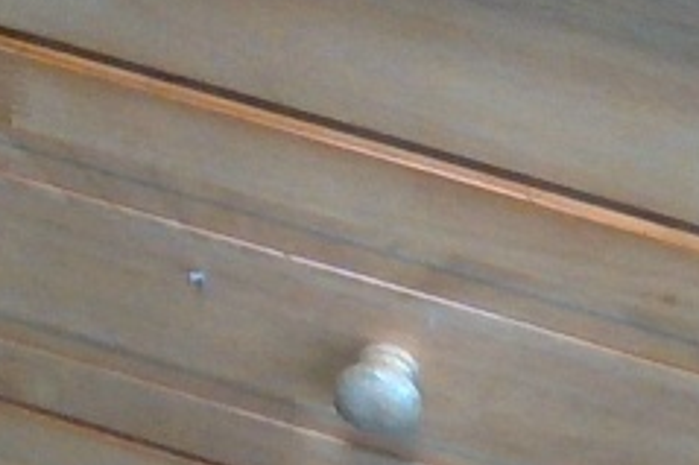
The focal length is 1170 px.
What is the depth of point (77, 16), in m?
0.28
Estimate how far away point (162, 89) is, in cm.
29.5
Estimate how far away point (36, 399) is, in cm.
39.9
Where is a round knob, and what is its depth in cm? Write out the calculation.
Position in the image: (378, 393)
Edge pixels: (378, 346), (378, 434)
Size in pixels = 434 − 346 = 88 px
True size ≈ 2.5 cm
Distance from the camera = focal length × true size / size in pixels = 1170 × 2.5 / 88 = 33.2 cm
